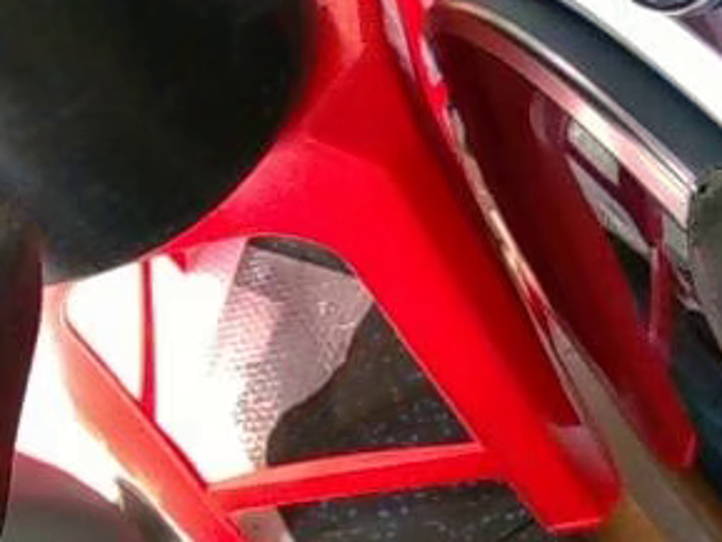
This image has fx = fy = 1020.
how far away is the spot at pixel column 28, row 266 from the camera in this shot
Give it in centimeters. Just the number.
9.0
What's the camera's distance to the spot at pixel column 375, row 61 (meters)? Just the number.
0.440
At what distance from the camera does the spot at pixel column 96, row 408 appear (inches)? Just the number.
25.7
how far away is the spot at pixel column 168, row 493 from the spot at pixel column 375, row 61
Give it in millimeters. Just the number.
419
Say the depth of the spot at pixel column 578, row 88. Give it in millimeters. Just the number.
323
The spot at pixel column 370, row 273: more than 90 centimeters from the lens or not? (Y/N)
N
